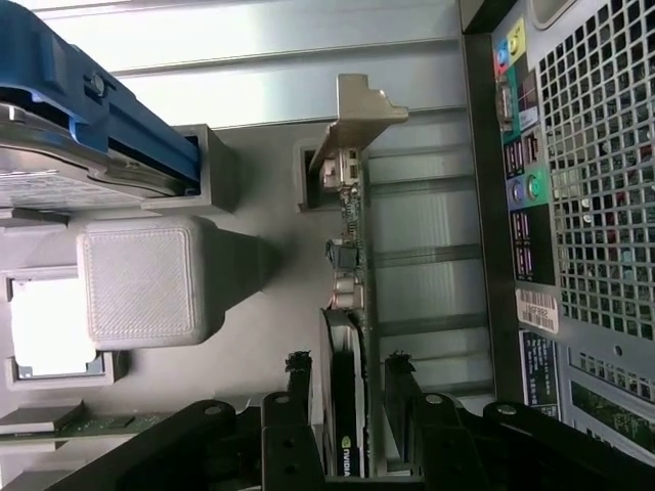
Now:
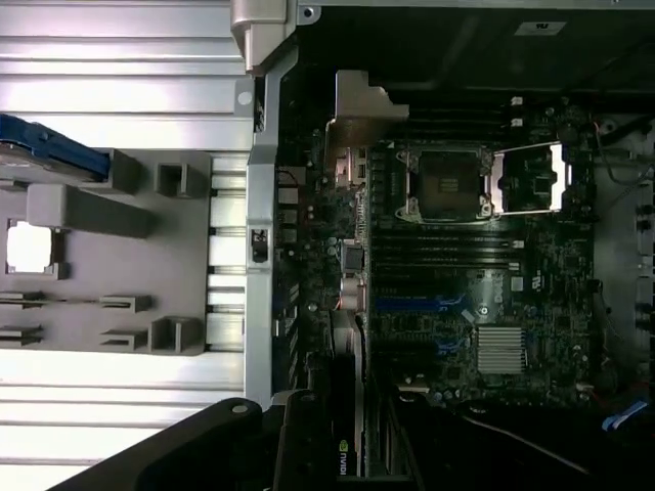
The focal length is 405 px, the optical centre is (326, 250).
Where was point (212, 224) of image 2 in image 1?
[377, 251]
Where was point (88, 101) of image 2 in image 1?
[126, 54]
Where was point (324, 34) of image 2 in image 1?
out of view
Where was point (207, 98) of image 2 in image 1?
[342, 27]
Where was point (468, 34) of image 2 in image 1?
out of view
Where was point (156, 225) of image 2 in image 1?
[282, 264]
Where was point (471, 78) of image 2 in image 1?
out of view
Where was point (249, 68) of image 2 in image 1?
out of view
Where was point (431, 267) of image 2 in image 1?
out of view
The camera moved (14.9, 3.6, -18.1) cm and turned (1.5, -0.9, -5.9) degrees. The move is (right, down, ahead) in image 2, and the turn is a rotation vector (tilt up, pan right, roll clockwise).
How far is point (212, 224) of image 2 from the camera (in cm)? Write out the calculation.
Same point in image 1: (377, 251)
Lens distortion: small
Corrected for the turn = (377, 251) rotated by (-1.5, 0.9, 5.9) degrees = (383, 267)
Parallax in x = 383 − 212 = 171 px
Pixels from centre = 383 − 326 = 57 px
Depth = (focal length × move right − pixels from centre × move ahead) ÷ parallax = (405 × 14.9 − 57 × (-18.1)) ÷ 171 = (6034.5 − (-1031.7)) ÷ 171 = 7066.2 ÷ 171 = 41.3 cm
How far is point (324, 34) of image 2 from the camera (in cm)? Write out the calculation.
Same point in image 1: out of view, so can't triangulate
Depth ≈ 28.7 cm
